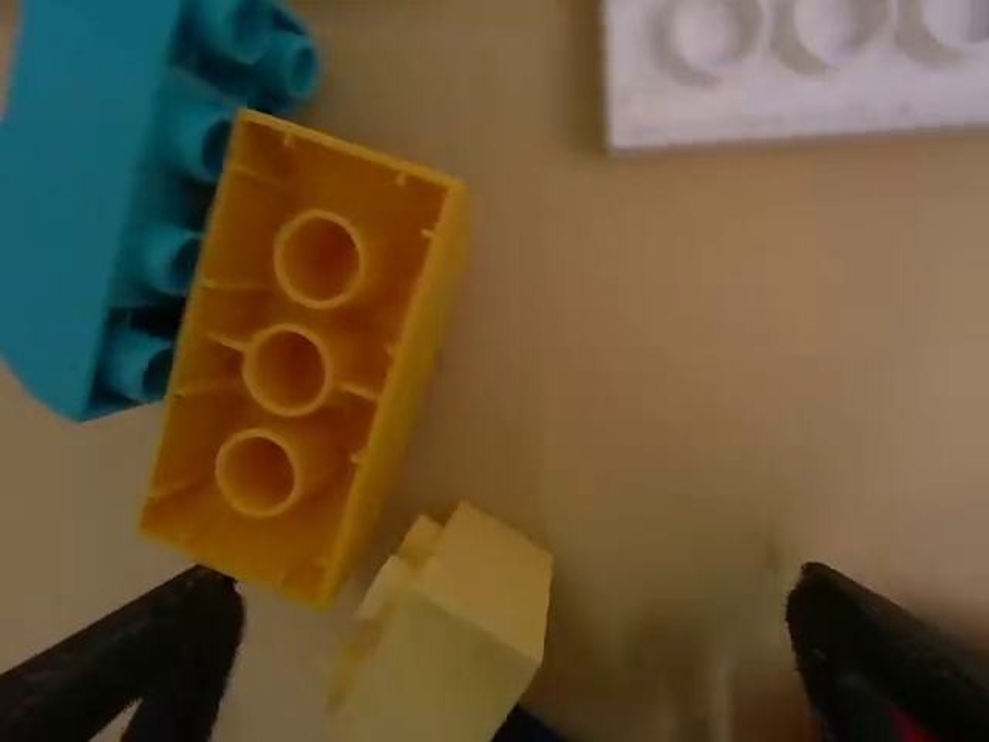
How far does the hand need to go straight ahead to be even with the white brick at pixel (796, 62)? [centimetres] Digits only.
2.4
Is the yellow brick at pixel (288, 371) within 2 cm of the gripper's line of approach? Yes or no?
no
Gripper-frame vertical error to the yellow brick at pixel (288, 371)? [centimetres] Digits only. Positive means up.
3.5
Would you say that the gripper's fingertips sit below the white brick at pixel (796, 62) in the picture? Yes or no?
yes
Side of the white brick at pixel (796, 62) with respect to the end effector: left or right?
right
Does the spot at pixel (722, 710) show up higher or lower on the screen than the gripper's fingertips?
lower
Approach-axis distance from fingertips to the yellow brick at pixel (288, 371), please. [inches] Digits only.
0.3
